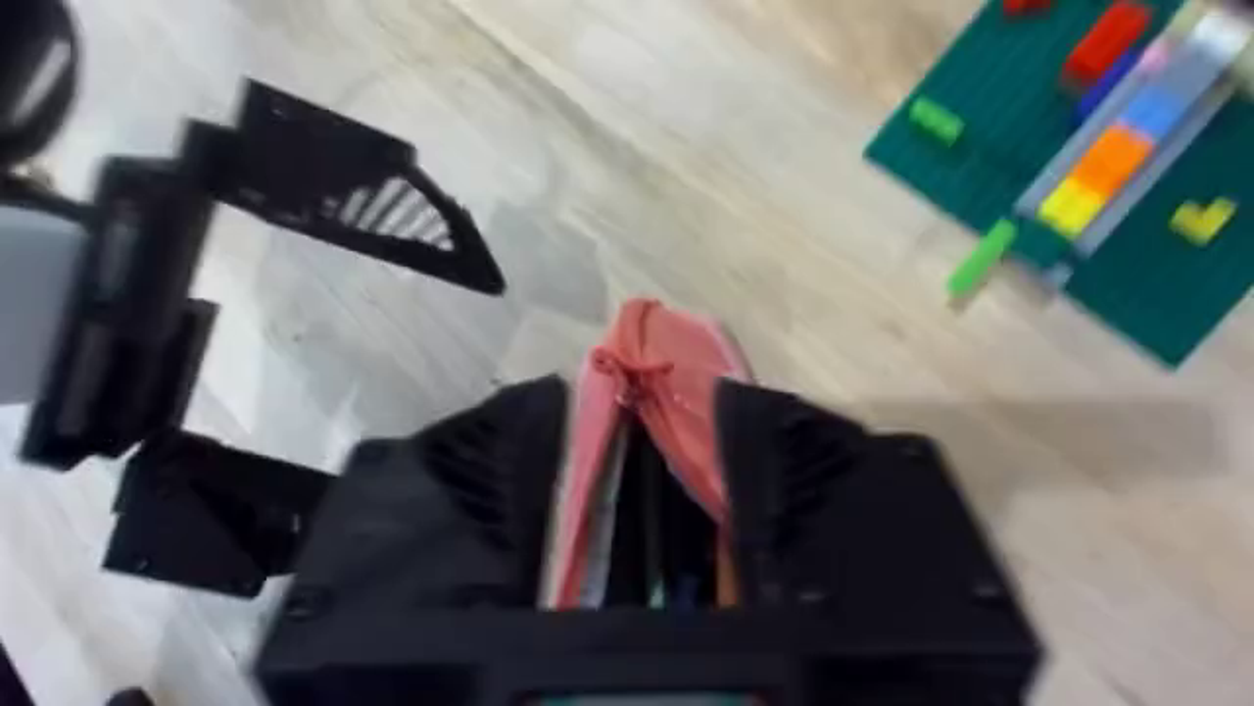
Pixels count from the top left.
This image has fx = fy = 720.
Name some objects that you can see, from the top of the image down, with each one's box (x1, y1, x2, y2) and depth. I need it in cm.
1. orange toy brick: [1064, 0, 1152, 86], 29.8 cm
2. green building baseplate: [866, 0, 1254, 367], 30.0 cm
3. blue toy brick: [1076, 49, 1140, 126], 29.4 cm
4. blue toy brick: [1119, 84, 1187, 143], 25.4 cm
5. green toy brick: [909, 98, 964, 147], 32.6 cm
6. orange toy brick: [1076, 124, 1154, 190], 25.7 cm
7. orange toy brick: [1070, 155, 1127, 200], 26.1 cm
8. yellow toy brick: [1038, 176, 1107, 239], 26.1 cm
9. yellow toy brick: [1170, 198, 1236, 247], 29.5 cm
10. green toy brick: [948, 220, 1017, 298], 27.0 cm

